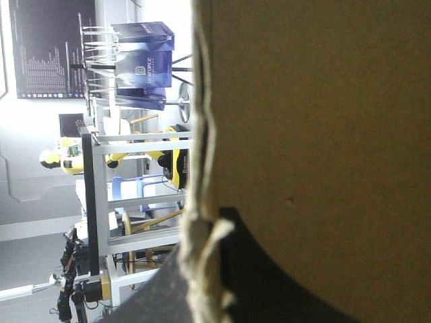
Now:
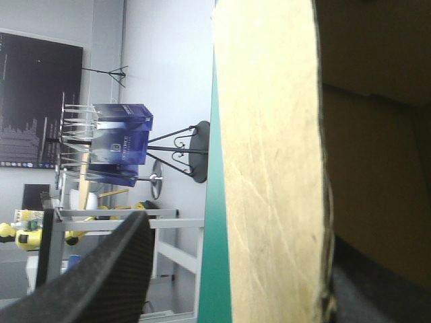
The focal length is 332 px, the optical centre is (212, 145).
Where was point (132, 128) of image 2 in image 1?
[154, 48]
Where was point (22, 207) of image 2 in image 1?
[61, 135]
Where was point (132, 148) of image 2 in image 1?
[156, 70]
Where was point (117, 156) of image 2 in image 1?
[143, 79]
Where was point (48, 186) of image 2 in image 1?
[81, 114]
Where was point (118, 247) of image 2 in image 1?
on the gripper
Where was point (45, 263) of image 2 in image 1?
[91, 185]
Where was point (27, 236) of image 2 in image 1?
[70, 161]
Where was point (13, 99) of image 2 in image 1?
[31, 29]
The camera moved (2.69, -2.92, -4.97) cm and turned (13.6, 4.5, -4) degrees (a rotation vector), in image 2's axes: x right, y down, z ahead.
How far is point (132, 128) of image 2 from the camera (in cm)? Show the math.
Match in image 1: (154, 48)
Lens distortion: small
Corrected for the turn = (154, 48) rotated by (-13.6, -4.5, 4) degrees = (134, 124)
Disparity in y = 124 - 128 = -4 px, too small to triangulate
Depth: about 363.0 cm
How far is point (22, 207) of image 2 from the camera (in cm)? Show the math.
Match in image 1: (61, 135)
Lens distortion: small
Corrected for the turn = (61, 135) rotated by (-13.6, -4.5, 4) degrees = (23, 204)
Disparity in y = 204 - 207 = -3 px, too small to triangulate
Depth: about 492.0 cm
